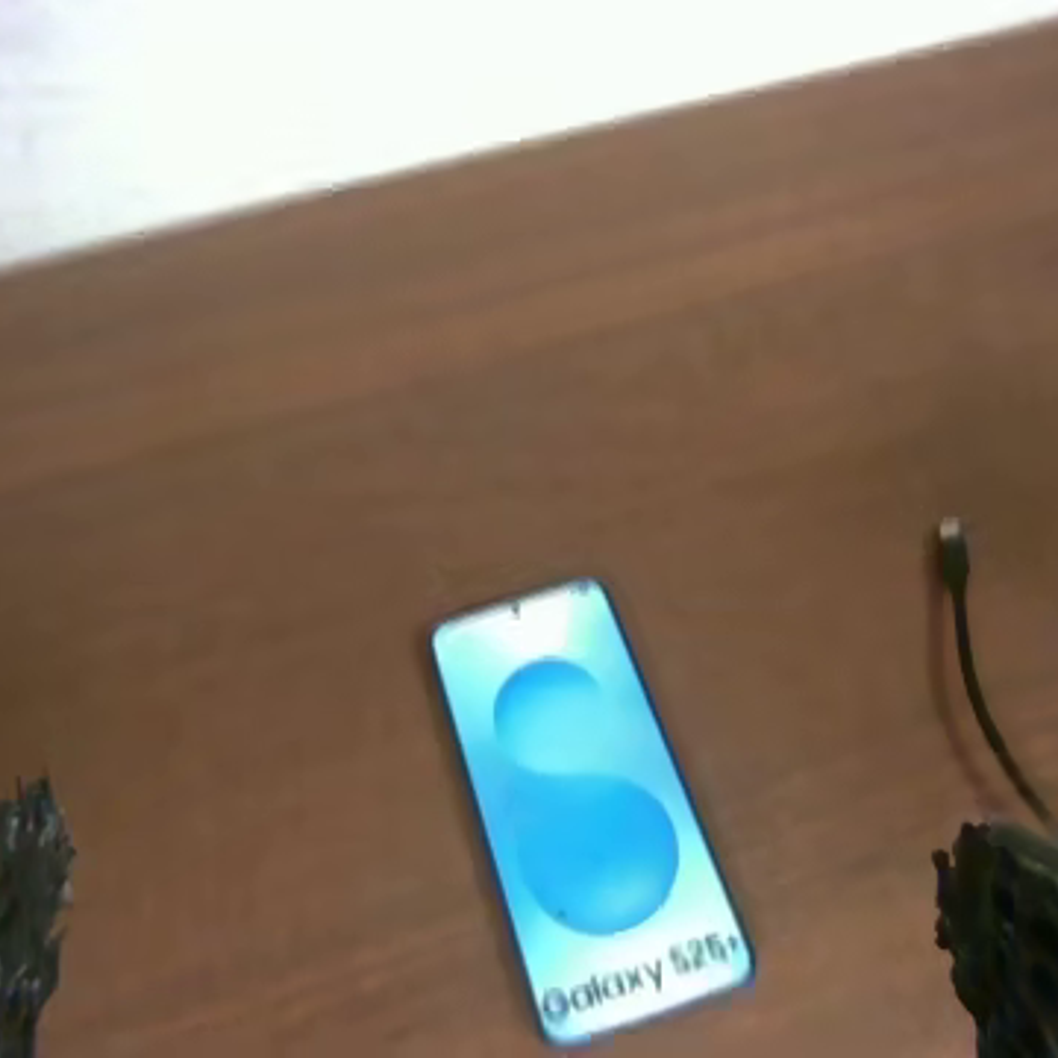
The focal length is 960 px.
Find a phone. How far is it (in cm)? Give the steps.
Pixel: (621, 912)
Edge pixels: (488, 839), (677, 776)
Span in the image = √((677 − 488)² + (839 − 776)²) = 199 px
Physical span ≈ 7.2 cm
Depth = focal length × physical span / span in the image = 960 × 7.2 / 199 = 34.7 cm
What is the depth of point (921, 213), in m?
0.503
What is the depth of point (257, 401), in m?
0.460
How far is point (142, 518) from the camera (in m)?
0.427
